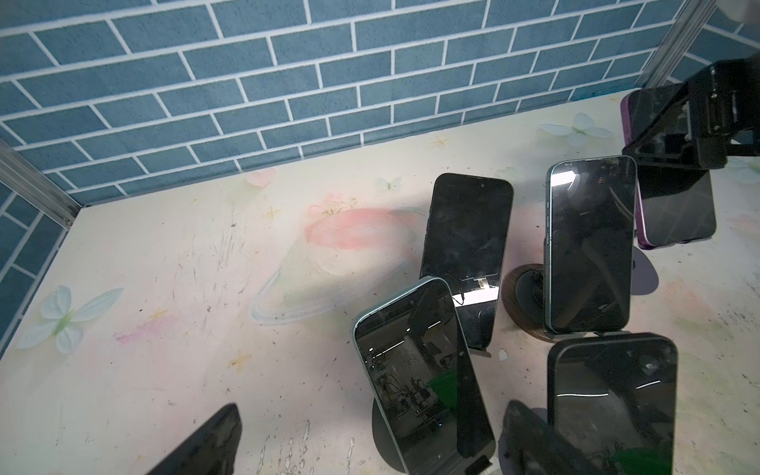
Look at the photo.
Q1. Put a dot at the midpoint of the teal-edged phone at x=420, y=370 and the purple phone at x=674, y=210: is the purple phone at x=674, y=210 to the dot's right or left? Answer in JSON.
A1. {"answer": "right"}

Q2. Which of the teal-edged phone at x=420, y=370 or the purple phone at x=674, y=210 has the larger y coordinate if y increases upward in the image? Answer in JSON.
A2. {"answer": "the purple phone"}

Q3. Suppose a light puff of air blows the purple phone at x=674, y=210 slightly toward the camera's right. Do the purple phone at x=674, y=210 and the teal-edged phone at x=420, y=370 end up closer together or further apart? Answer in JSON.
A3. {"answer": "further apart"}

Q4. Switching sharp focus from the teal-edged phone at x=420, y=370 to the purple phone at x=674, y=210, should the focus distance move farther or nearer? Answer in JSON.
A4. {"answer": "farther"}

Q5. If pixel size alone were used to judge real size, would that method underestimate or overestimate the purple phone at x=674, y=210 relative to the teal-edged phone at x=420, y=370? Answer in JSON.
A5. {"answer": "underestimate"}

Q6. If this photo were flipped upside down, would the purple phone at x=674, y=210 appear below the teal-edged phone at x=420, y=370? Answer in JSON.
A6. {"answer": "yes"}

